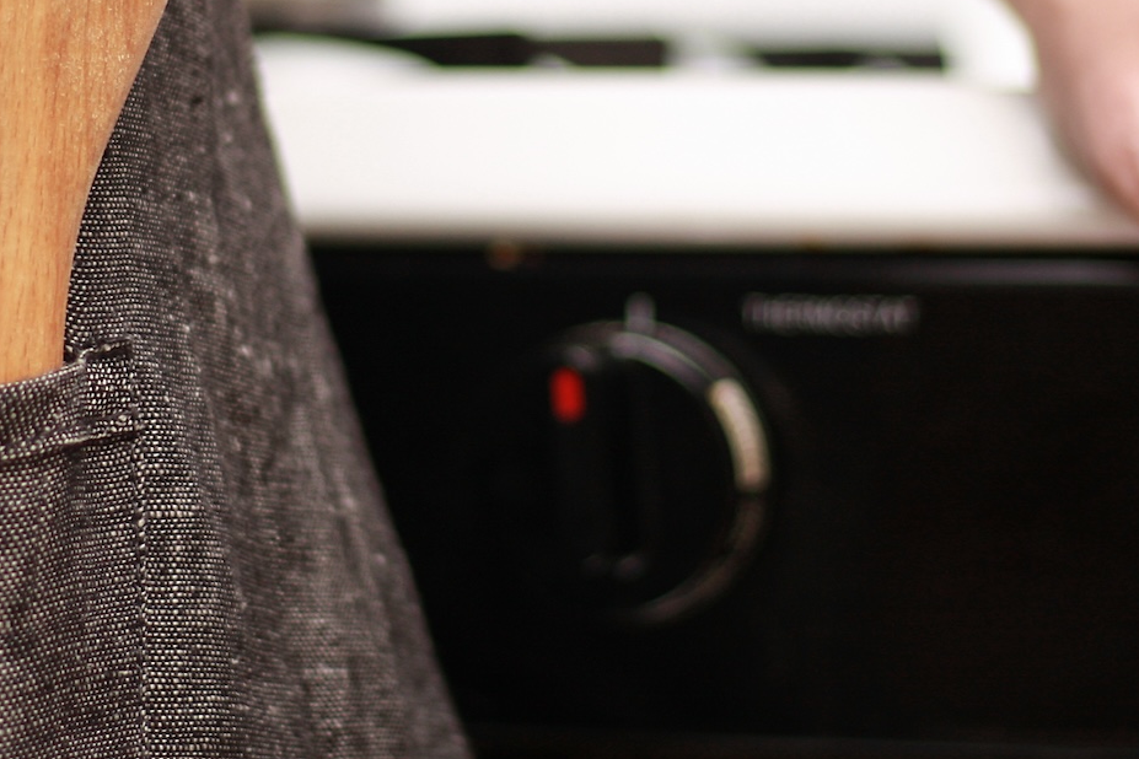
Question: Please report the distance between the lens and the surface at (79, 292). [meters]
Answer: About 0.380 m from the camera.

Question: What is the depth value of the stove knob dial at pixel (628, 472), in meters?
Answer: About 0.488 m.

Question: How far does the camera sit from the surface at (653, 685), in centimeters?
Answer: Its depth is about 49.9 cm.

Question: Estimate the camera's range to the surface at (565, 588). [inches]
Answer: Looks like 19.6 in.

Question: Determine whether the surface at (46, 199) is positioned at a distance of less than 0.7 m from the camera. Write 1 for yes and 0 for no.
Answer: 1

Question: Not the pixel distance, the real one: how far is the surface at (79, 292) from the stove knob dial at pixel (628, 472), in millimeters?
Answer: It comes to 143 mm.

